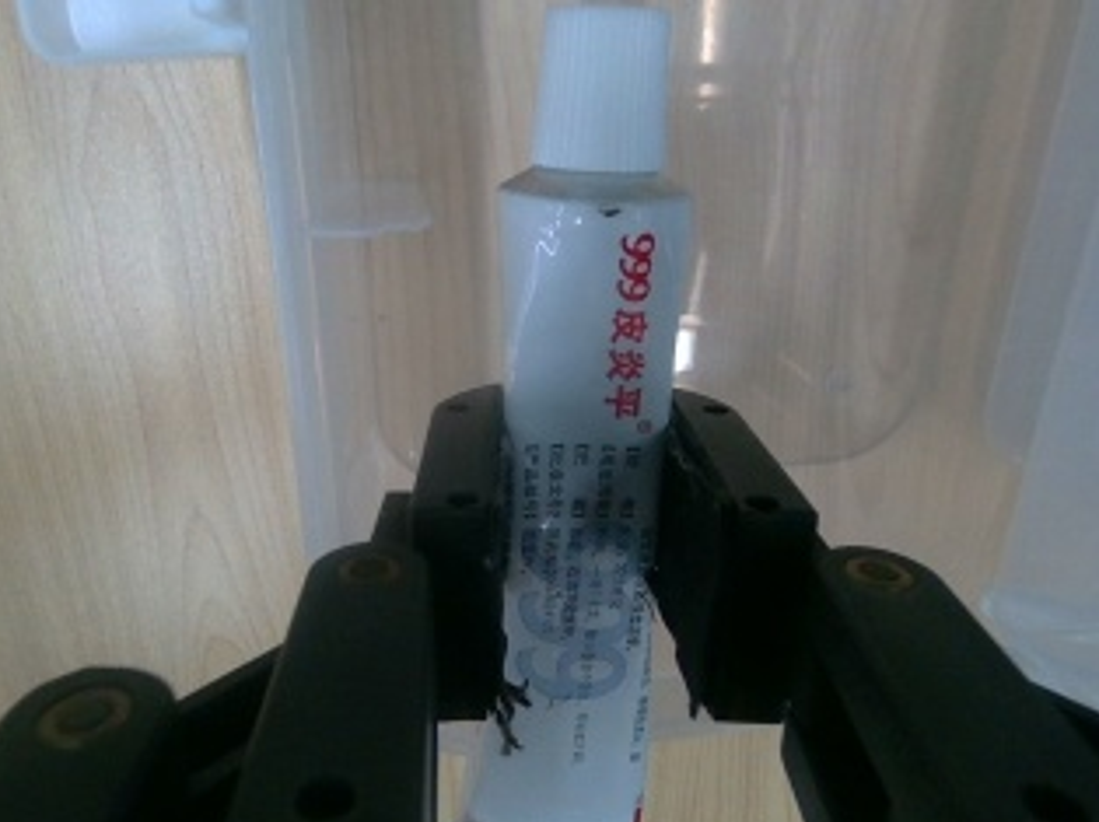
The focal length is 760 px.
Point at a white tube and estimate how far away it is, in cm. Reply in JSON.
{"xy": [593, 218], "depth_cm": 8.1}
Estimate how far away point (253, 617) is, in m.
0.249
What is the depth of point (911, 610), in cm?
6.7
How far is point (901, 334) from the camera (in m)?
0.240
